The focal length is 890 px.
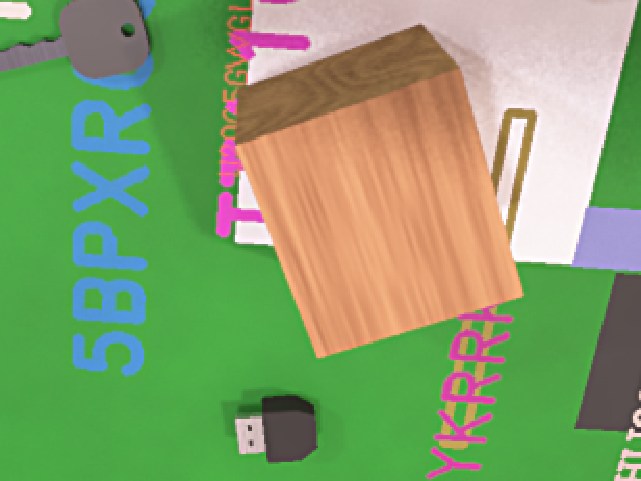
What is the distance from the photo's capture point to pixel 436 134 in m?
0.210

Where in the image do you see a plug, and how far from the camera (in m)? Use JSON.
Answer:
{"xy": [279, 429], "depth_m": 0.291}

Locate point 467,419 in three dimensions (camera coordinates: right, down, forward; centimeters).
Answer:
(4.8, 6.0, 30.7)

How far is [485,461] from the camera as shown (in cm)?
31.5

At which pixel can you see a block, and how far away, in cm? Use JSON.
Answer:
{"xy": [375, 190], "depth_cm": 21.5}

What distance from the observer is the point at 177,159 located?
0.853ft

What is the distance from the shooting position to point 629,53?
25.7cm

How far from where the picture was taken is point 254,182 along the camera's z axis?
8.35 inches

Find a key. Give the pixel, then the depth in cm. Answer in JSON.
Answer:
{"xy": [80, 40], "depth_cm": 23.9}

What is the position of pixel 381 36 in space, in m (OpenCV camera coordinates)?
(0.017, -0.057, 0.249)

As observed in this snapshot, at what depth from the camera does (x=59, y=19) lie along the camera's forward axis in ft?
0.788

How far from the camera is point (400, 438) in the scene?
308 mm

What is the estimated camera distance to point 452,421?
30.7 centimetres
